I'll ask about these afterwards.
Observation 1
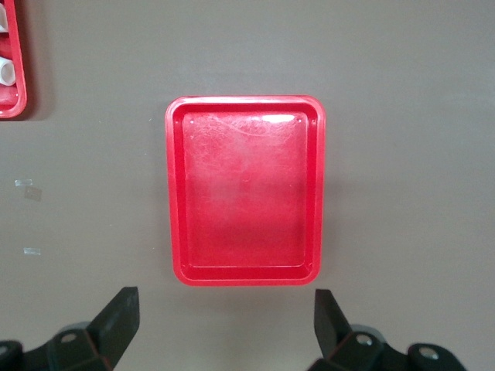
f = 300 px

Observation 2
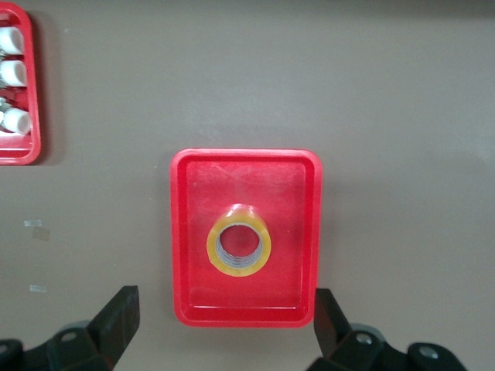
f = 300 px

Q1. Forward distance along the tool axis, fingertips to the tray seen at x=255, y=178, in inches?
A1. 15.4 inches.

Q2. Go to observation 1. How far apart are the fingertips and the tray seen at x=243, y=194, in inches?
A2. 15.0 inches.

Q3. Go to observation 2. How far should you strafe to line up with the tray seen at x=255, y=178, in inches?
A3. Right: 1.0 inches.

